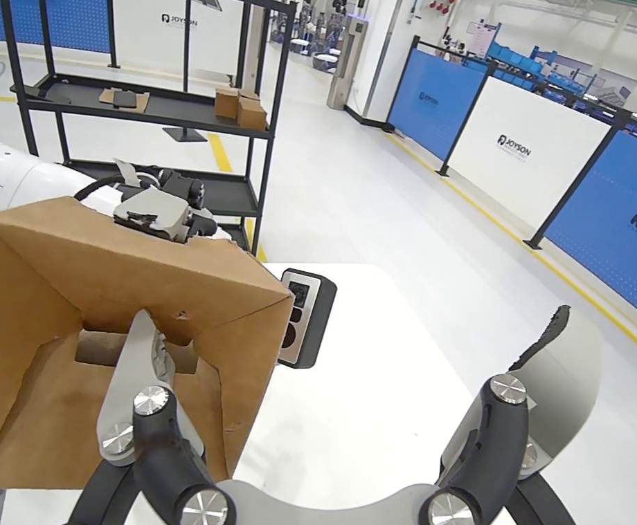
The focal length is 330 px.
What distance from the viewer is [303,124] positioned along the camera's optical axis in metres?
3.474

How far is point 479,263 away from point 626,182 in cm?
111.5

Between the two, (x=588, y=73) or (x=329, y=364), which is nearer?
(x=329, y=364)

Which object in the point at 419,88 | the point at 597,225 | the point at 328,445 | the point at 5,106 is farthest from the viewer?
the point at 419,88

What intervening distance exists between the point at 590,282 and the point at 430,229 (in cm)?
125.2

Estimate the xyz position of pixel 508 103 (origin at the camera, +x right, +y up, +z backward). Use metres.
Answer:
(1.523, 1.299, -2.701)

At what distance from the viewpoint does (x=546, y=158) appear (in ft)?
8.082

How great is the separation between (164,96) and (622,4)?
5.136 meters

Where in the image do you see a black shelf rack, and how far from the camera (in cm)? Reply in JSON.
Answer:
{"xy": [147, 99], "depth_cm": 123.3}

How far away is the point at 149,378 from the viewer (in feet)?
0.319

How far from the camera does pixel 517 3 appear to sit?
4.281m

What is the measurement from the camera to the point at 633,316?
6.565 feet

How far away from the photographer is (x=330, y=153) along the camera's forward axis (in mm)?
3018

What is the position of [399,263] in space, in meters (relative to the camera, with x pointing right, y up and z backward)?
(0.433, -0.022, -1.902)

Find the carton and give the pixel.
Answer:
(55,268)

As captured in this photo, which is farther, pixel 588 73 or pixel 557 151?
pixel 588 73

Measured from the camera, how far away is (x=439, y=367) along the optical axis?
52.9cm

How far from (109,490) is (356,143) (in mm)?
3621

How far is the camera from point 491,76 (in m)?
2.822
